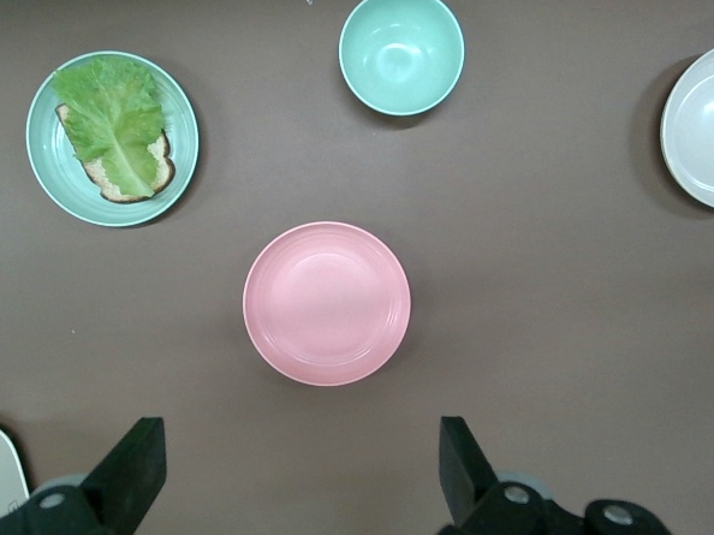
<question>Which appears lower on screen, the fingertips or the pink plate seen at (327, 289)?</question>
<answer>The fingertips are lower in the picture.</answer>
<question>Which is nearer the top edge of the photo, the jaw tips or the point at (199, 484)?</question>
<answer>The jaw tips are nearer the top of the photo than the point at (199, 484).</answer>
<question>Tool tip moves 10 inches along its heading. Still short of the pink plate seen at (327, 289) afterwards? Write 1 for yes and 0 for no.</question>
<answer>1</answer>
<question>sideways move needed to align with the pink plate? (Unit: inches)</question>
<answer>0.1 inches to the right to line up with the pink plate.</answer>
